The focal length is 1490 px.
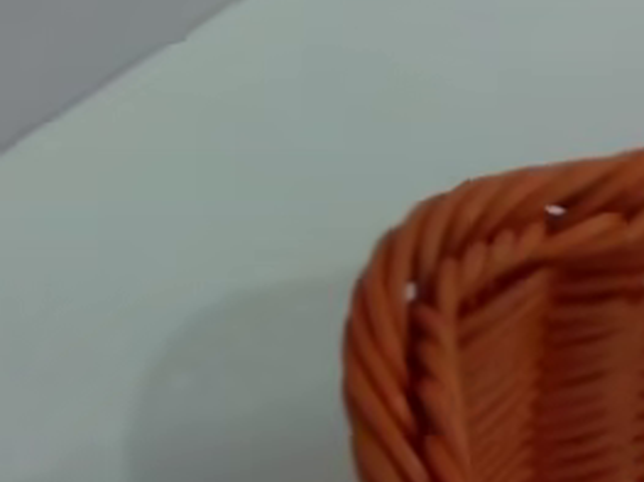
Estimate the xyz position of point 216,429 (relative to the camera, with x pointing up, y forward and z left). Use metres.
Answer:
(-0.044, 0.344, 0.024)

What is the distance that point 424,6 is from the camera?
0.420 metres

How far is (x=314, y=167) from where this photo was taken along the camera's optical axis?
38.6 cm

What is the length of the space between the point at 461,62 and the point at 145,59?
0.283ft

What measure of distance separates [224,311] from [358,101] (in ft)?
0.245

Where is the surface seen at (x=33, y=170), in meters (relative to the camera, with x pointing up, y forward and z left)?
(0.018, 0.375, 0.073)

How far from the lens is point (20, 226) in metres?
0.366

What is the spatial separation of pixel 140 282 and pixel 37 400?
40 mm

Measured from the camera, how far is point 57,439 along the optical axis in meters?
0.338

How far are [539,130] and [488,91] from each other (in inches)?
0.68

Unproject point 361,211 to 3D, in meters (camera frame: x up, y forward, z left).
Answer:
(0.007, 0.380, -0.010)

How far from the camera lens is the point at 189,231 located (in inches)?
14.61

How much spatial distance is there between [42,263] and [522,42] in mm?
149

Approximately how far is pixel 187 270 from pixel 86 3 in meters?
0.070

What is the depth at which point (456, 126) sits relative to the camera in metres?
0.402

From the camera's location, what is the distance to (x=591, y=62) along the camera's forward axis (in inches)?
16.62

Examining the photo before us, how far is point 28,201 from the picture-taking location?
370mm

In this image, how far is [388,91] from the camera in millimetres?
402
